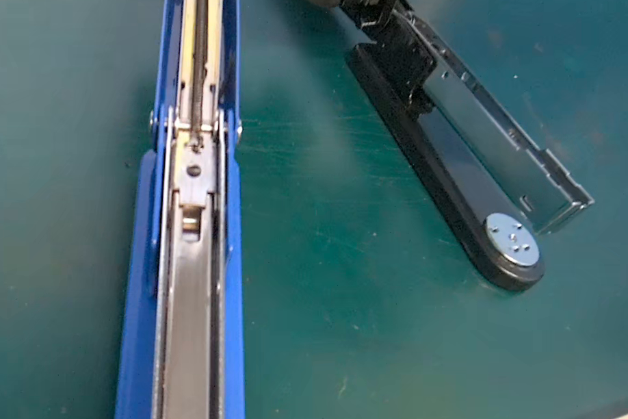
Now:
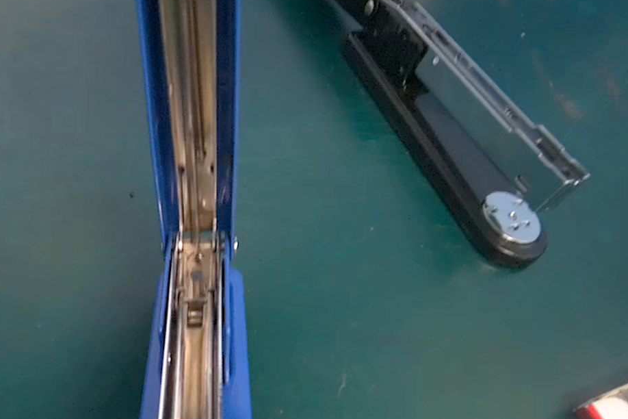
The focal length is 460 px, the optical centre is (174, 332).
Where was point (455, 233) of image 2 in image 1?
[456, 249]
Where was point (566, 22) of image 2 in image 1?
[554, 72]
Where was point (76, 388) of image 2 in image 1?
[49, 361]
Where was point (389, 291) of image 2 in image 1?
[391, 298]
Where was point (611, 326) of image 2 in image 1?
[604, 358]
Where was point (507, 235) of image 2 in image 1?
[508, 256]
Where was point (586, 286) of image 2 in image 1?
[580, 317]
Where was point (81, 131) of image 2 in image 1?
[76, 94]
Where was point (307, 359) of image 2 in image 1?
[306, 358]
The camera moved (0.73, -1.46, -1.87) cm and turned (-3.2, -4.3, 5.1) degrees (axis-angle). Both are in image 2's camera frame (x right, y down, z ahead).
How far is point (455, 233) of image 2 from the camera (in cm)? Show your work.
Match in image 1: (456, 249)
Lens distortion: small
With the camera's turn undone = (456, 249) rotated by (3.2, 4.3, -5.1) degrees = (500, 189)
Parallax in x = 500 − 455 = 45 px
Pixels from centre = 500 − 174 = 326 px
Depth = (focal length × move right − pixels from centre × move ahead) / parallax = (460 × 0.73 − 326 × (-1.87)) / 45 = (335.8 − (-609.62)) / 45 = 945.42 / 45 = 21.0 cm
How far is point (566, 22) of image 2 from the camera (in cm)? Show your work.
Match in image 1: (554, 72)
Lens distortion: small, but non-square pixels can throw off triangulation
Estimated depth ≈ 29.9 cm
